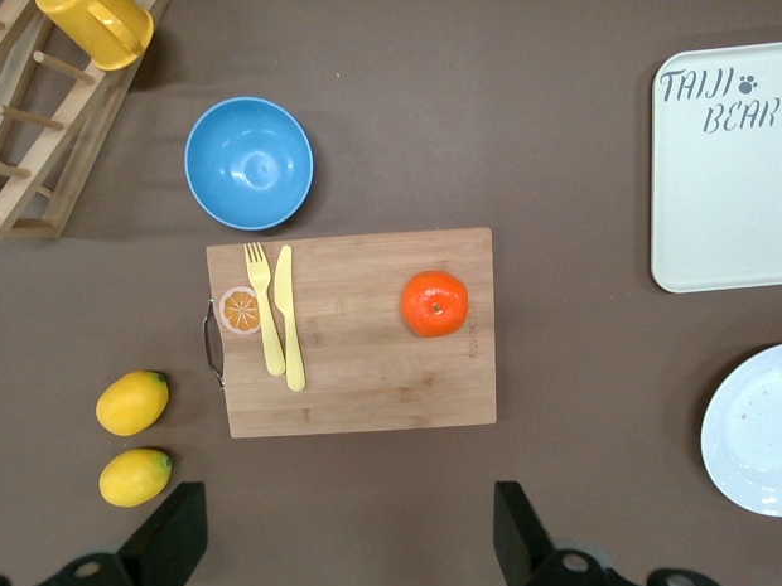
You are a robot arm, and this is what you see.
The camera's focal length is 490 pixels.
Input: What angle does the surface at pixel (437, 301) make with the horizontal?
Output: 9°
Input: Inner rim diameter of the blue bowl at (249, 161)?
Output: 12.5 centimetres
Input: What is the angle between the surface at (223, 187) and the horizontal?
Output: 39°
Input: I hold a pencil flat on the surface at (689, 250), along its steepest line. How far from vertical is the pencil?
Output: 90°
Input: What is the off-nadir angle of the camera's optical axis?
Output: 8°
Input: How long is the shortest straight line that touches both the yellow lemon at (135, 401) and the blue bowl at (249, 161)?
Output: 20.0 centimetres
